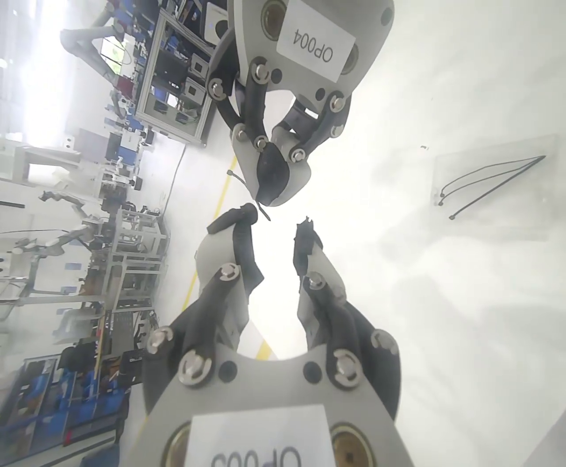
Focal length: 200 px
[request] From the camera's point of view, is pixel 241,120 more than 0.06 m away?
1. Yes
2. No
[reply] 1
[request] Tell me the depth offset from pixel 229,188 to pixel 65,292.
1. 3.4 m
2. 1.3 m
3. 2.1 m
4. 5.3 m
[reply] 2
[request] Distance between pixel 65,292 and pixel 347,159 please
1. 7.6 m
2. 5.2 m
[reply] 2
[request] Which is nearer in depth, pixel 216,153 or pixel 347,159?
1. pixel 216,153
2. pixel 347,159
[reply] 2
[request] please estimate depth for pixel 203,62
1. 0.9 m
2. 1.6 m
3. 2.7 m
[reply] 3
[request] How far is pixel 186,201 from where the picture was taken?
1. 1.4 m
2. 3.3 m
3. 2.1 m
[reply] 2
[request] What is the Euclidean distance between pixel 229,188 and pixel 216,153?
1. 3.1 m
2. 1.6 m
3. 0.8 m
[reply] 3
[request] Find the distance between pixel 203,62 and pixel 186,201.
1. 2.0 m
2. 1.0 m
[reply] 1
